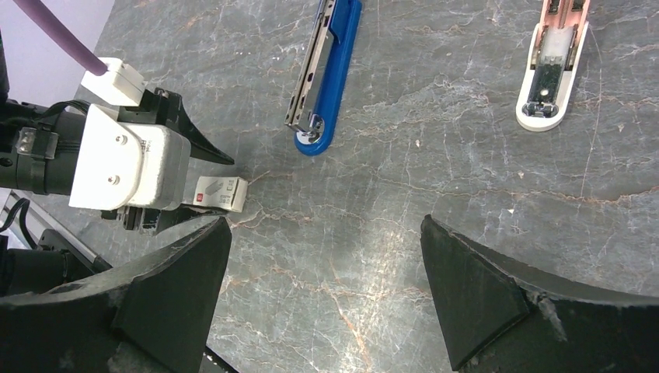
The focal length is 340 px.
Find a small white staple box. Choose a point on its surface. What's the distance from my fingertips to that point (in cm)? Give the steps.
Where the fingertips would meet: at (324, 225), depth ~ 15.0 cm
Small white staple box: at (221, 192), depth ~ 32.2 cm
Ahead = object depth - fingertip depth = 32.2 - 15.0 = 17.2 cm
Right of the fingertips ~ -10.1 cm
Down from the fingertips ~ -1.2 cm
Distance = sqrt(ahead**2 + right**2 + down**2) = sqrt(17.2**2 + (-10.1)**2 + (-1.2)**2) = 20.0 cm
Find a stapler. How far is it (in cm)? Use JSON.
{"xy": [559, 33], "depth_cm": 20.2}
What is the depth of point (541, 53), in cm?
20.7
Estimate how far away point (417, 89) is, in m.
0.26
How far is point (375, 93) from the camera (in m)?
0.28
